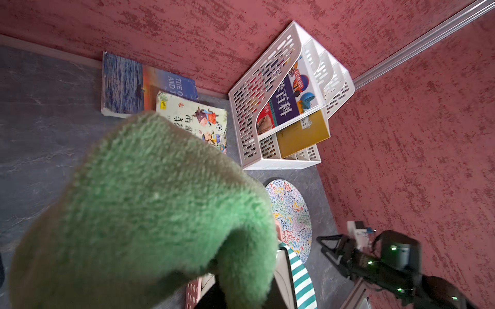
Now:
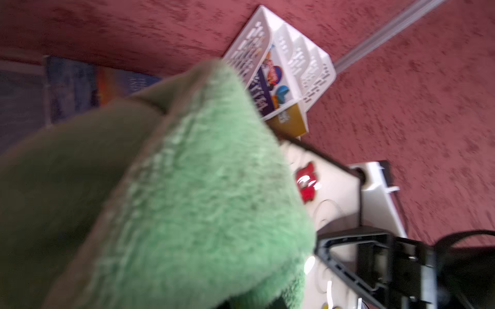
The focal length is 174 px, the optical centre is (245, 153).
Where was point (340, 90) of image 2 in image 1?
[358, 107]
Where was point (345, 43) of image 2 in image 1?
[364, 62]
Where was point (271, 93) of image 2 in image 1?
[297, 98]
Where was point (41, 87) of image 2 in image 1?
[98, 77]
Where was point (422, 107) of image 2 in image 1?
[442, 126]
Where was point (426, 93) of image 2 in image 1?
[446, 112]
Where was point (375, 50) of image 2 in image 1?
[393, 70]
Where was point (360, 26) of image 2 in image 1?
[379, 47]
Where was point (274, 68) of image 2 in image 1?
[300, 77]
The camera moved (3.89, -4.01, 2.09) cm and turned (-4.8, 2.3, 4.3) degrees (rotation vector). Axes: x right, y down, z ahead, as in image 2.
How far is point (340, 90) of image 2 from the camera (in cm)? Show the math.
Same point in image 1: (358, 107)
Lens distortion: small
With the camera's turn undone = (358, 107) rotated by (4.8, -2.3, -4.3) degrees = (347, 84)
Disparity in x = 347 - 340 = 7 px, too small to triangulate
Depth ≈ 73.2 cm
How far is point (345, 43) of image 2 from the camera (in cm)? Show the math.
Same point in image 1: (364, 62)
Lens distortion: small, but non-square pixels can throw off triangulation
Depth ≈ 60.8 cm
